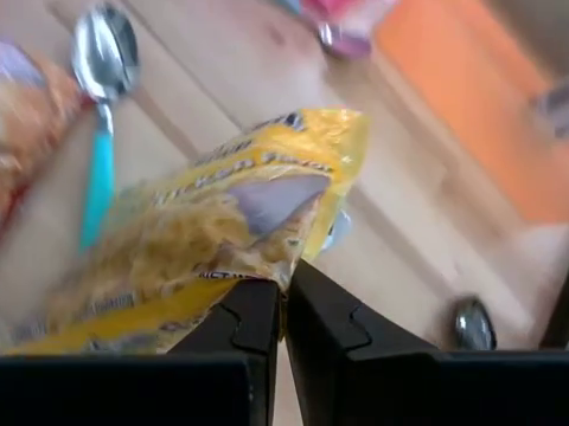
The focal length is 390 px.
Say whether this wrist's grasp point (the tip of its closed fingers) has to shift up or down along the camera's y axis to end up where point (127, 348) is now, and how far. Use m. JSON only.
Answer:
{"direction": "down", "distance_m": 0.019}

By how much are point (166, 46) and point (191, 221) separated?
0.663ft

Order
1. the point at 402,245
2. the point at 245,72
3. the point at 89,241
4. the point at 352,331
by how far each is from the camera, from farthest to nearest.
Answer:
the point at 402,245 > the point at 245,72 > the point at 89,241 > the point at 352,331

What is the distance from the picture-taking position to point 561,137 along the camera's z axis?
0.399 m

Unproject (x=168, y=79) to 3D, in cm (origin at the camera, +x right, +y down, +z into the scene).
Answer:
(-7.7, -8.9, 25.1)

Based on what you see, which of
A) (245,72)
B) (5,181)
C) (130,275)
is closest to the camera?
(130,275)

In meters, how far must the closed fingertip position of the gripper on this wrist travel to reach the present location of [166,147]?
0.161

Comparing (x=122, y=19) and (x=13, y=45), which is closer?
(x=13, y=45)

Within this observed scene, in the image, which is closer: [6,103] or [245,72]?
[6,103]

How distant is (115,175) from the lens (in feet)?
0.724

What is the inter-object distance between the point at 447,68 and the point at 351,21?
107 mm

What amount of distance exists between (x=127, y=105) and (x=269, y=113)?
9.9cm

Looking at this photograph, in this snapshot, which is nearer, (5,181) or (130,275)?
(130,275)

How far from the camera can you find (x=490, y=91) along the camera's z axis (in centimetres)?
39.8

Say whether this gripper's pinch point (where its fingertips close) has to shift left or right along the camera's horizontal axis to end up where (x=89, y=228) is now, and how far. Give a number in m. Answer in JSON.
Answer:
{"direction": "left", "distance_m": 0.105}

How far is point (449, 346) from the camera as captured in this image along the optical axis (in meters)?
0.300

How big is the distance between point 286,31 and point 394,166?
13.8cm

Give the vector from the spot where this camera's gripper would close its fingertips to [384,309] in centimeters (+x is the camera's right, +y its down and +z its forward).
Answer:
(7.0, 5.1, 17.2)

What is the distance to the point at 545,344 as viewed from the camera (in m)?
0.337

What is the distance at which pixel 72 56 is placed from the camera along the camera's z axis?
0.216m

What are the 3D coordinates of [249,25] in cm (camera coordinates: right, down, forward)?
(-2.7, -14.3, 29.2)

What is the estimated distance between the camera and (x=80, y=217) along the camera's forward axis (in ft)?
0.679

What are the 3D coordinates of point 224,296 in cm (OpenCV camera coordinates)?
(-1.3, 1.7, 8.0)

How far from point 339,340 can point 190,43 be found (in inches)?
10.08

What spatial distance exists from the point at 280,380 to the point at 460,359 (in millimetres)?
218

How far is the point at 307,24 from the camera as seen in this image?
0.318 metres

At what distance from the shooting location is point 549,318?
354 mm
